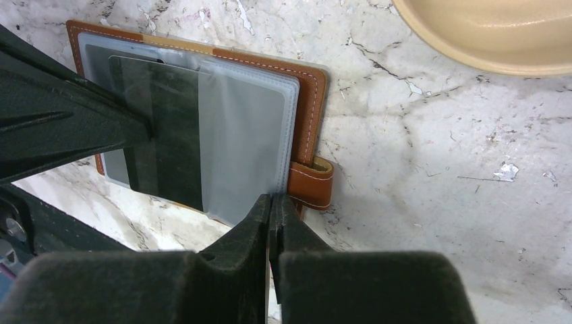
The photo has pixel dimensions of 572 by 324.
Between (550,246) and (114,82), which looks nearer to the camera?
(550,246)

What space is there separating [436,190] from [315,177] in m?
0.054

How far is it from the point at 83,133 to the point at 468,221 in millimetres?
186

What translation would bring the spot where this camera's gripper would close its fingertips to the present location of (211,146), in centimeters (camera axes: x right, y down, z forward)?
(-3.4, -2.8, 0.6)

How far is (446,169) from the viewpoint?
123mm

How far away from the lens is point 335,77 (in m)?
0.127

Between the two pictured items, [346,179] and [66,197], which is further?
[66,197]

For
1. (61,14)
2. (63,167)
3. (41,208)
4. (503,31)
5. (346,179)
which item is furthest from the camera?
(41,208)

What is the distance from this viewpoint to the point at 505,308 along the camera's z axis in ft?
0.447

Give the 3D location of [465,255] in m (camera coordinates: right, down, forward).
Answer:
(0.082, 0.042, 0.134)

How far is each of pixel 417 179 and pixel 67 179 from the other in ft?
0.891

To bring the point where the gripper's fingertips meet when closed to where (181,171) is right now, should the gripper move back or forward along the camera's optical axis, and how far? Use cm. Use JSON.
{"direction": "forward", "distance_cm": 1.9}

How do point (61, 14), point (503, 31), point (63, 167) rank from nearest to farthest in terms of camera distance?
1. point (503, 31)
2. point (61, 14)
3. point (63, 167)

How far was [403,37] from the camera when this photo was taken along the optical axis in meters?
0.111

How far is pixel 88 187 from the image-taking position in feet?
0.780

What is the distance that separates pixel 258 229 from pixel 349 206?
2.58 inches

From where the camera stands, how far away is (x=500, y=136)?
0.363 feet

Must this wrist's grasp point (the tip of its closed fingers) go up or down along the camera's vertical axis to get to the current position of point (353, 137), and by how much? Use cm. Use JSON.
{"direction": "up", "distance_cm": 3.0}

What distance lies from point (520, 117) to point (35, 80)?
0.196 m

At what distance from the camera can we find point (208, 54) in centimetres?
14.2

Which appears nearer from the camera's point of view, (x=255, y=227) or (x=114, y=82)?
(x=255, y=227)

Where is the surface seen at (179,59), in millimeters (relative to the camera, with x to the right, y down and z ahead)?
(-54, -52, 144)

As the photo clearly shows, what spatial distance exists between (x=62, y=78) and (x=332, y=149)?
0.437 ft

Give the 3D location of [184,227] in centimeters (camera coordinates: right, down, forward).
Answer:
(-7.4, 4.6, 20.8)

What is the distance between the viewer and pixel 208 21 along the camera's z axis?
13.9 centimetres

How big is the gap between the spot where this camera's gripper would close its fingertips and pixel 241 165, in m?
0.025

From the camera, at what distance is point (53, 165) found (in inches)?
5.62
